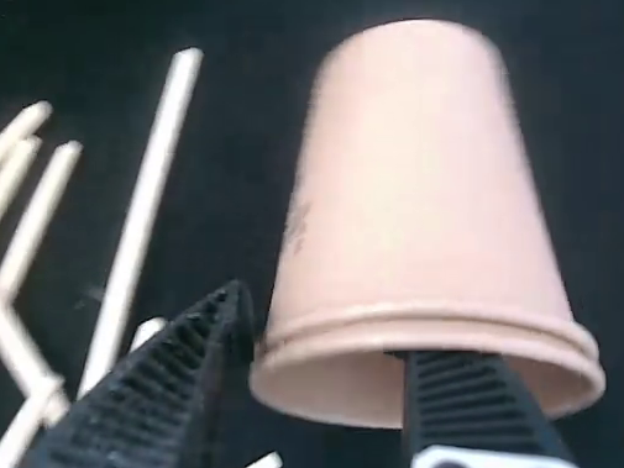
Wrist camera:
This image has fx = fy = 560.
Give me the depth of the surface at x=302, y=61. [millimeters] Depth: 198 millimeters.
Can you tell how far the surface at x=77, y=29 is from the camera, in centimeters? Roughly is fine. Around 19 centimeters.
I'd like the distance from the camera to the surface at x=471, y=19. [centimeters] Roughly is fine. Roughly 21 centimeters from the viewpoint.
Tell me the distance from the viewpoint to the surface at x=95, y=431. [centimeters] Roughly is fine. Its depth is about 9 centimeters.
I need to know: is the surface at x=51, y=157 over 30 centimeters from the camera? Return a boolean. false
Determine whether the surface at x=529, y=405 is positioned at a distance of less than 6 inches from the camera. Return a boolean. true
